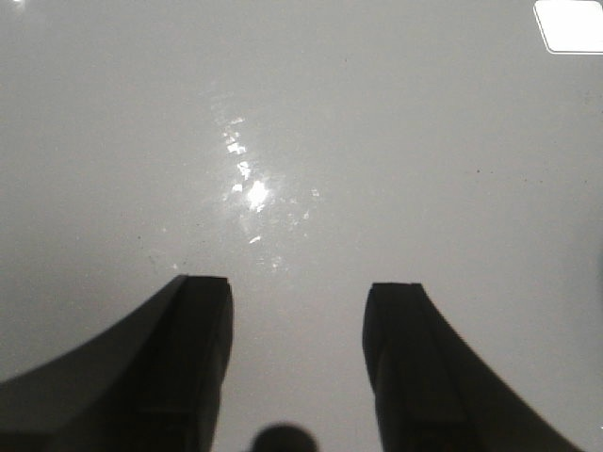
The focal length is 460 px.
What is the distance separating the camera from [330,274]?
29.1 cm

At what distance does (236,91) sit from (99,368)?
30.7 cm

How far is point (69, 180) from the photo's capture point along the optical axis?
32.1 cm

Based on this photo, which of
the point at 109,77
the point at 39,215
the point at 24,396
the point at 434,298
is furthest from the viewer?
the point at 109,77

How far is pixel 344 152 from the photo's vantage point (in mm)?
334

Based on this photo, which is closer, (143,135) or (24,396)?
(24,396)

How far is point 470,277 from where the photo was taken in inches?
11.46

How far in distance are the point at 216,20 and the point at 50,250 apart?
0.751 feet

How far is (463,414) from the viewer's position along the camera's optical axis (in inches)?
2.89

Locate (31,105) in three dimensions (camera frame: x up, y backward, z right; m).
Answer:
(0.075, -0.351, -0.204)

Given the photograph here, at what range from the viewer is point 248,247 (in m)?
0.298

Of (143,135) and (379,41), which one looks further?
(379,41)

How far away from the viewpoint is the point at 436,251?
11.77 inches

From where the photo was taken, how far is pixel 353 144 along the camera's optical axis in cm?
33.8

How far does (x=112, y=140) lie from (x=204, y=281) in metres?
0.258

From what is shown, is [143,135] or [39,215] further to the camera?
[143,135]

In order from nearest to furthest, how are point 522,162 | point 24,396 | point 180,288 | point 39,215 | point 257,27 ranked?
point 24,396 → point 180,288 → point 39,215 → point 522,162 → point 257,27

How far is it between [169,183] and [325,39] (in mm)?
180

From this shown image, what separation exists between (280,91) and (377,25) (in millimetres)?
109

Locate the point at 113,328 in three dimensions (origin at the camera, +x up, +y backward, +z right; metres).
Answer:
(-0.024, -0.089, -0.036)

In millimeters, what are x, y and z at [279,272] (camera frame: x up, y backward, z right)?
(-42, -291, -14)

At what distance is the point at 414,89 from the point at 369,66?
0.041m

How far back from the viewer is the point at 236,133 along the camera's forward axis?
0.341 metres
